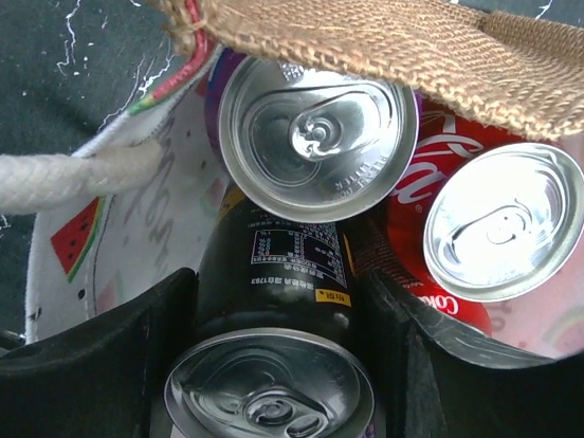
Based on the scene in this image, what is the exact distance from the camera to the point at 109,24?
0.660 ft

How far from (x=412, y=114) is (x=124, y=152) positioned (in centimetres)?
7.3

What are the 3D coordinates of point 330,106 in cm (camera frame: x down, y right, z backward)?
(-2.9, 1.0, -10.9)

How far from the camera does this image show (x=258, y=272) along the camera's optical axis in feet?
0.372

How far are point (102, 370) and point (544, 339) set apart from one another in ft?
0.522

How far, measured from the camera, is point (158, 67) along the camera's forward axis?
0.211 meters

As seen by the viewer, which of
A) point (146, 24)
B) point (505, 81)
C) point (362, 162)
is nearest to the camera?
point (505, 81)

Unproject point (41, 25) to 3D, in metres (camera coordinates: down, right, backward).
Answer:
(-0.091, -0.119, -0.200)

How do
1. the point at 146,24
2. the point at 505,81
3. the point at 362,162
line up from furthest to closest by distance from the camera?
the point at 146,24
the point at 362,162
the point at 505,81

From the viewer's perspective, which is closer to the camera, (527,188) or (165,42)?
(527,188)

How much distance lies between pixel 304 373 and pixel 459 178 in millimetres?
70

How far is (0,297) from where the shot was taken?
0.888ft

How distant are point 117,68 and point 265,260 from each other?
150 millimetres

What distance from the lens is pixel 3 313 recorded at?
0.907 ft

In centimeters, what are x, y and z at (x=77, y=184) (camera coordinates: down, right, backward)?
(-0.7, -4.3, -8.4)

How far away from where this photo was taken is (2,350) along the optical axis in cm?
29.6

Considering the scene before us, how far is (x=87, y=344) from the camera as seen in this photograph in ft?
0.261

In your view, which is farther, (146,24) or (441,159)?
(146,24)

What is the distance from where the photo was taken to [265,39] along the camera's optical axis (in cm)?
6.8

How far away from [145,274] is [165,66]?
0.359 feet

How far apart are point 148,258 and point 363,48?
0.122m

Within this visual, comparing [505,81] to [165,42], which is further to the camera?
[165,42]

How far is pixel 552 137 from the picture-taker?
0.074 m
